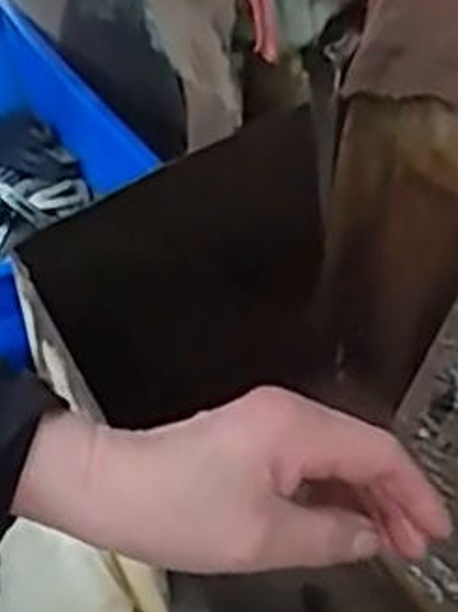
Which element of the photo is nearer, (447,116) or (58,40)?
(447,116)

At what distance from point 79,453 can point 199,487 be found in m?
0.047

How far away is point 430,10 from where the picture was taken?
564 mm

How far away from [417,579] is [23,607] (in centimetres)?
22.5

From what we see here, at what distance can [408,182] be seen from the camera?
624 mm

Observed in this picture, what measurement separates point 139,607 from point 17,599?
0.346 feet

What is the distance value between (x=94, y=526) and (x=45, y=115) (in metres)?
0.632

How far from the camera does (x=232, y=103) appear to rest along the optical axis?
0.717 meters

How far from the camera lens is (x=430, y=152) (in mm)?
592

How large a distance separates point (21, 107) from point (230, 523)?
716 mm

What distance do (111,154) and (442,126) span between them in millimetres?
361

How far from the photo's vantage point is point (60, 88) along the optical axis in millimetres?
915

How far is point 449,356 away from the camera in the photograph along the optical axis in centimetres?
58.4

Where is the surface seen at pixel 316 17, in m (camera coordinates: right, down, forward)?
(0.056, -0.185, 0.685)

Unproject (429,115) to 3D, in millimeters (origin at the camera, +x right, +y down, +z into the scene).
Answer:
(109, -104, 585)

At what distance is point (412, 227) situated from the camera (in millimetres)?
639

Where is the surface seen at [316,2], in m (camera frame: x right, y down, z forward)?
(0.056, -0.193, 0.678)

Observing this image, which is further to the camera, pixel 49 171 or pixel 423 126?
pixel 49 171

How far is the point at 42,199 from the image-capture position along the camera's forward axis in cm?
88.9

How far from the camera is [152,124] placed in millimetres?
878
